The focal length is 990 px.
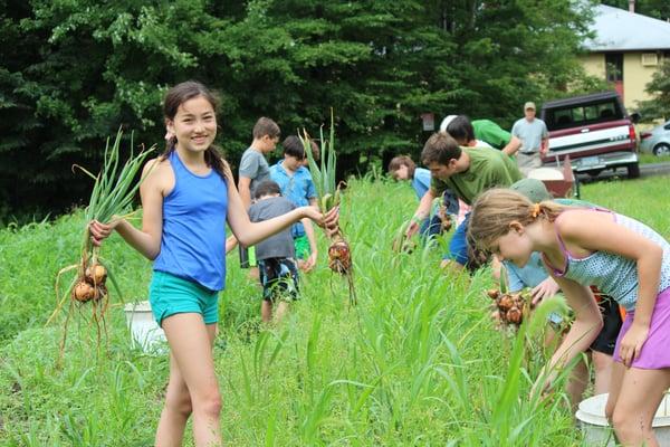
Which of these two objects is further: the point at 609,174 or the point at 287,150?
the point at 609,174

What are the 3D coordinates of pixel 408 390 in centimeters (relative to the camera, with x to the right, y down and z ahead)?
(28, 63, 373)

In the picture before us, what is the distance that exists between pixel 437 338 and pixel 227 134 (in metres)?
17.2

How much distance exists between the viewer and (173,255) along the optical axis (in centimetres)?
387

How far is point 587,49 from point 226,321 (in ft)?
88.9

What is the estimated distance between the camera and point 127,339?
21.2 feet

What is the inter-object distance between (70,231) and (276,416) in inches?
304

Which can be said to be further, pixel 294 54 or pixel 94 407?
pixel 294 54

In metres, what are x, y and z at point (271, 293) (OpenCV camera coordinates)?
(-0.43, 0.47, 6.74)

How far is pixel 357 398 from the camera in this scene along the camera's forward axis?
3.81 meters

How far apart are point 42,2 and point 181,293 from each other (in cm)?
1797

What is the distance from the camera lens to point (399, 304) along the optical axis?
16.2 feet

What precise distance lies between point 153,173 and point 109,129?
16917 mm

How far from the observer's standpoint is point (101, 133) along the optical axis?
20203mm

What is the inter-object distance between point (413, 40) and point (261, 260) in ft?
62.1

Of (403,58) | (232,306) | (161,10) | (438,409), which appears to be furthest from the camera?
(403,58)

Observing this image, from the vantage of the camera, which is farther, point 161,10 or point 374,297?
point 161,10

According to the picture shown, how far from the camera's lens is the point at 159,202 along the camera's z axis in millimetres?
3902

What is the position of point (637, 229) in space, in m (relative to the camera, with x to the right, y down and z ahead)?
(1.05, 0.02, 3.46)

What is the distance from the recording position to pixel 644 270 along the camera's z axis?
11.0ft

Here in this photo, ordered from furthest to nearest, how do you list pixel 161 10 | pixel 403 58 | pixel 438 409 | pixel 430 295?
1. pixel 403 58
2. pixel 161 10
3. pixel 430 295
4. pixel 438 409

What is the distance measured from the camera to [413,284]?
5457 mm

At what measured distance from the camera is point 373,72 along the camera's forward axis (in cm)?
2438
